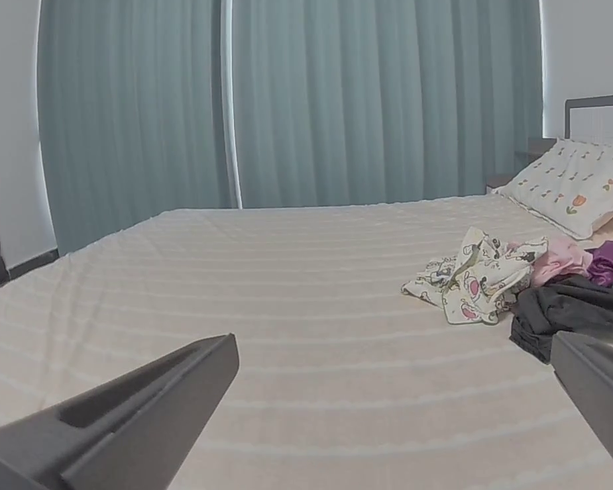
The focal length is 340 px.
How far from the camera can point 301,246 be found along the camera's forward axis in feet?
3.640

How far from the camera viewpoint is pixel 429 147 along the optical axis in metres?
1.735

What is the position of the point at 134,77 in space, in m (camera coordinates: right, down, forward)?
(-1.116, -0.970, 1.924)

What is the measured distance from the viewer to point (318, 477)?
0.366 metres

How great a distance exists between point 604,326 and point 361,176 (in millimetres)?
1531

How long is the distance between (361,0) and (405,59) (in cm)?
41.6

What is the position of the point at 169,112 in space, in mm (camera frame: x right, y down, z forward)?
(-848, -746, 1949)

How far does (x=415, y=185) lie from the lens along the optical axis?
181.4 centimetres

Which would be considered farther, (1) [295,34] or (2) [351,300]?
(1) [295,34]

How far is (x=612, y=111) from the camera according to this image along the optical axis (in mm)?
898

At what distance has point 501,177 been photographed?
5.567 feet

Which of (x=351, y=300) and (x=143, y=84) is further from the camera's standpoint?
(x=143, y=84)

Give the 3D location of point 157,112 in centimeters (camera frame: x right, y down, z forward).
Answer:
(-93.3, -75.2, 196.7)

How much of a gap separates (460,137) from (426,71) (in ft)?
1.352

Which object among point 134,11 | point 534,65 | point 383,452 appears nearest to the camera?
point 383,452

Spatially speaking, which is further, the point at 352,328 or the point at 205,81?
the point at 205,81

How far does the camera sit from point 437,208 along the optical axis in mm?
1364

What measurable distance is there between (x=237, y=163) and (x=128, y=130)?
783 millimetres

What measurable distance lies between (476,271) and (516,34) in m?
1.639

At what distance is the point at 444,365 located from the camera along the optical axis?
500 millimetres

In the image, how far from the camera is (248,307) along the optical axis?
764 mm

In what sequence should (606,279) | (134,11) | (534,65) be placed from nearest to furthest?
(606,279)
(534,65)
(134,11)

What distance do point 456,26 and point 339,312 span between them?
1.665 metres
